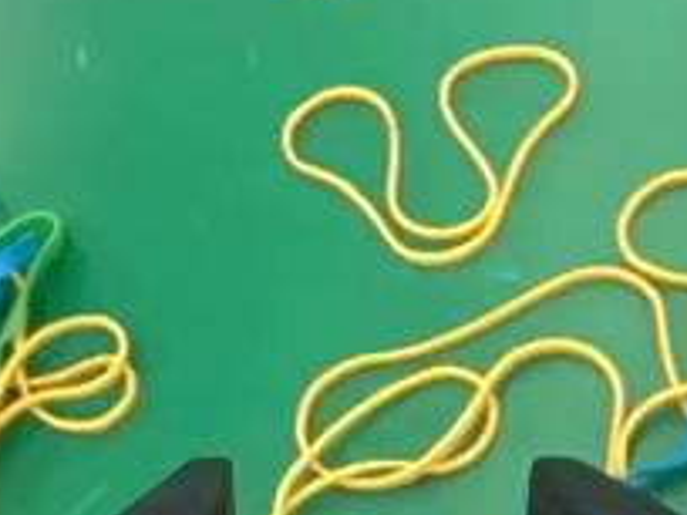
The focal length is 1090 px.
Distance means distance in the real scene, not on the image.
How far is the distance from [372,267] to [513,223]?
38mm

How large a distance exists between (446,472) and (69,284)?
131mm

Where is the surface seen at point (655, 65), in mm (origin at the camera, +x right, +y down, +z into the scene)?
(85, -52, 307)

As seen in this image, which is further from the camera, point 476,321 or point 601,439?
point 476,321

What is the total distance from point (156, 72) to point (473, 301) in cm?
15.0

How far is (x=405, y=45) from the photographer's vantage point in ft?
1.113

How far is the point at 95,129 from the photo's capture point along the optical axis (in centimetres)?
35.6

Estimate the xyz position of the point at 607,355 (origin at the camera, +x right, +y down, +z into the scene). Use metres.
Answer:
(0.061, 0.023, 0.255)

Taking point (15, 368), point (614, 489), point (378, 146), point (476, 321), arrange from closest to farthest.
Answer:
1. point (614, 489)
2. point (476, 321)
3. point (15, 368)
4. point (378, 146)

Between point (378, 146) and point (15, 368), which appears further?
point (378, 146)

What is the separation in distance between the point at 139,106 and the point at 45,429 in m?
0.120

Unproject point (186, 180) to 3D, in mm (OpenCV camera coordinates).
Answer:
(-48, -23, 330)

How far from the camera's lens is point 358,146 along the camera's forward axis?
319mm

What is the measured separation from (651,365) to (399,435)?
2.35 inches

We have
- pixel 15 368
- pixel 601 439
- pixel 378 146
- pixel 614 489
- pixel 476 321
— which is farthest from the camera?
pixel 378 146

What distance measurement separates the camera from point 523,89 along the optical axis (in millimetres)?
315

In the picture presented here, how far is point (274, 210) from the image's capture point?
1.025ft

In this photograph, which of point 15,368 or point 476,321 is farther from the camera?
point 15,368

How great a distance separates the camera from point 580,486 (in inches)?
3.81

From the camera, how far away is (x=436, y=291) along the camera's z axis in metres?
0.280

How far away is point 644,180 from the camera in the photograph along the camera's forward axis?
284 mm

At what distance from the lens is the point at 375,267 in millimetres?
290

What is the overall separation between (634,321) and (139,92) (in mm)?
183
